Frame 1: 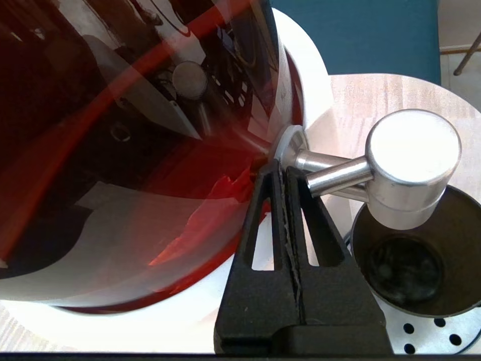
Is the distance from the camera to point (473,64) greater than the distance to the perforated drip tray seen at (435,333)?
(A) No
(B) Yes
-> (B)
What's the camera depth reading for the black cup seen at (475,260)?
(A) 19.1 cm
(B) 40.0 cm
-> (A)
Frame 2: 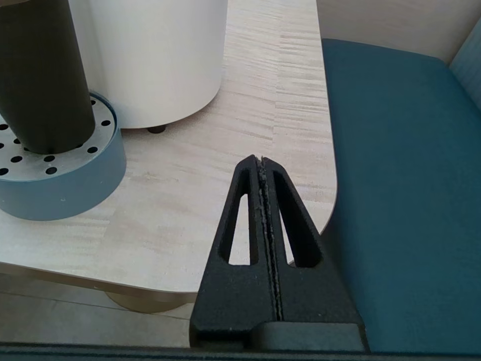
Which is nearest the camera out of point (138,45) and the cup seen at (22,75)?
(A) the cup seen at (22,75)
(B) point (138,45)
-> (A)
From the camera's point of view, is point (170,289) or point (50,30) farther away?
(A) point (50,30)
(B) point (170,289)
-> (B)
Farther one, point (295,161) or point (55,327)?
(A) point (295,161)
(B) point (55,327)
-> (B)
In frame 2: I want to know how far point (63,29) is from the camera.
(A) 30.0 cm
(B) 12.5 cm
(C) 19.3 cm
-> (C)
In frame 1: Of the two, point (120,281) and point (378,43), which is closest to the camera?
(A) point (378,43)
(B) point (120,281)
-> (B)
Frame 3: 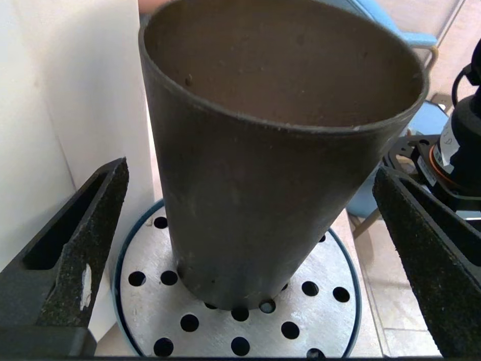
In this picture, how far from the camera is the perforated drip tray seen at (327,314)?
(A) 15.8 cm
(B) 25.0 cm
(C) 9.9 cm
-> (A)
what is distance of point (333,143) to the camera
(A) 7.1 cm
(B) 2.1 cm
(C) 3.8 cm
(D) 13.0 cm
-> (A)
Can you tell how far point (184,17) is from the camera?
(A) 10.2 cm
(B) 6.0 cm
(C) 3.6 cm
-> (A)
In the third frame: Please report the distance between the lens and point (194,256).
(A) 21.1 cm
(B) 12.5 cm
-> (B)
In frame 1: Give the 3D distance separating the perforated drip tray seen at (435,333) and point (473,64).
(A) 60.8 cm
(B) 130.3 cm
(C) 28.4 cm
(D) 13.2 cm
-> (B)
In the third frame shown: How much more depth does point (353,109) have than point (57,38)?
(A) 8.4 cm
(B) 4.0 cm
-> (B)
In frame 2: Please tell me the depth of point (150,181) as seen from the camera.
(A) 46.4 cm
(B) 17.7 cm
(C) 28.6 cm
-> (C)
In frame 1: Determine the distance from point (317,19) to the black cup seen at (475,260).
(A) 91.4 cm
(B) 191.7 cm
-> (A)
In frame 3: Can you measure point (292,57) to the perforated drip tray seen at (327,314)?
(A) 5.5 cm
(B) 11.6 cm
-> (B)
